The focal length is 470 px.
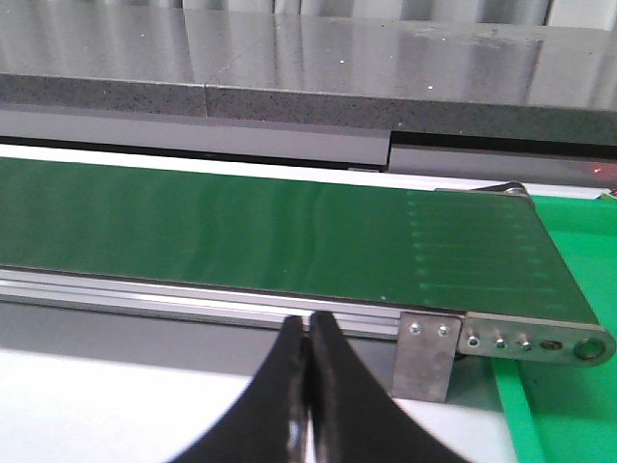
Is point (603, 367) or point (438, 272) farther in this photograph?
point (603, 367)

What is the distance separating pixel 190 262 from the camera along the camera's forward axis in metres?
0.30

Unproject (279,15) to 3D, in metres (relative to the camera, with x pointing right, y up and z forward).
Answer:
(-0.057, 0.442, 1.033)

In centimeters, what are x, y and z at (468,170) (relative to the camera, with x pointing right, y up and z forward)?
(20.0, 6.2, 58.7)

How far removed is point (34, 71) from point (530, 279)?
59.0 cm

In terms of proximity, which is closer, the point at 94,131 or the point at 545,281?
the point at 545,281

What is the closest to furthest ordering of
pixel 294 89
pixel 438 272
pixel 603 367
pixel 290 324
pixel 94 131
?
pixel 290 324, pixel 438 272, pixel 603 367, pixel 294 89, pixel 94 131

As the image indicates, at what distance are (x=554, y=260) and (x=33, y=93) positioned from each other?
1.973ft

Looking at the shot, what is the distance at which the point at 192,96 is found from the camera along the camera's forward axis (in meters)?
0.57

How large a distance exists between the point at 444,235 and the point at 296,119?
28.5 cm

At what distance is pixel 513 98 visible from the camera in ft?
1.78

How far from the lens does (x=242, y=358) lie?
0.33m

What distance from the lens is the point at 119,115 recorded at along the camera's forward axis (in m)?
0.60

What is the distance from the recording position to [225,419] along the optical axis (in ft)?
0.23

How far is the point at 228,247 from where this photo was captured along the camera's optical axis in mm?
319

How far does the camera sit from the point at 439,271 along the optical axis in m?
0.30

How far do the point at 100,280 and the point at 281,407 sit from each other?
0.810ft

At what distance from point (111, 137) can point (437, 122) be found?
1.347 ft

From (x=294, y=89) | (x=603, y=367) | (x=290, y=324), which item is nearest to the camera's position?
(x=290, y=324)

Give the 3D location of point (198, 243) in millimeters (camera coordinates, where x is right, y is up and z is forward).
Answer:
(-73, -16, 322)

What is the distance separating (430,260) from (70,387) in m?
0.25

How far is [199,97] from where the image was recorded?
56.6 centimetres
